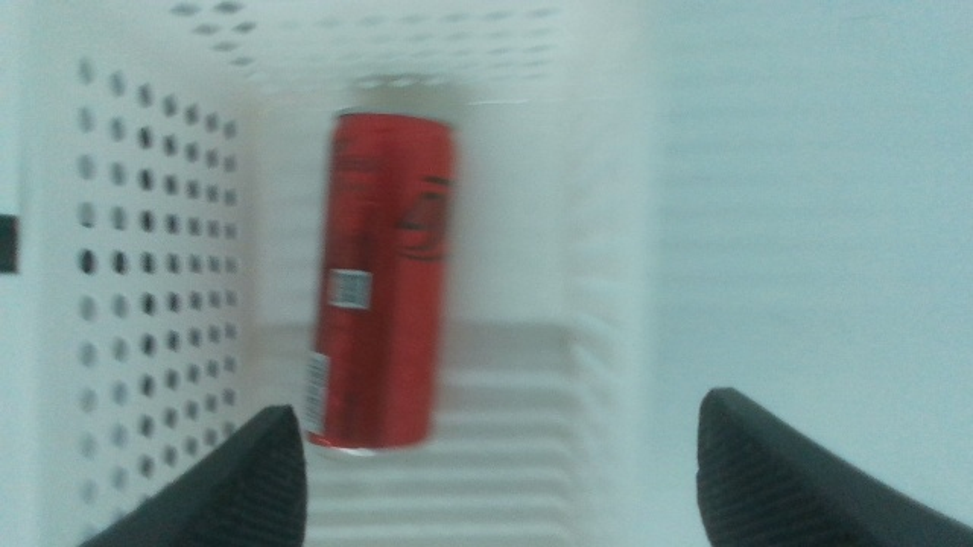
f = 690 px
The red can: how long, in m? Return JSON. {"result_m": 0.13}
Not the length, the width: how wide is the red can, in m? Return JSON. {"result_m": 0.05}
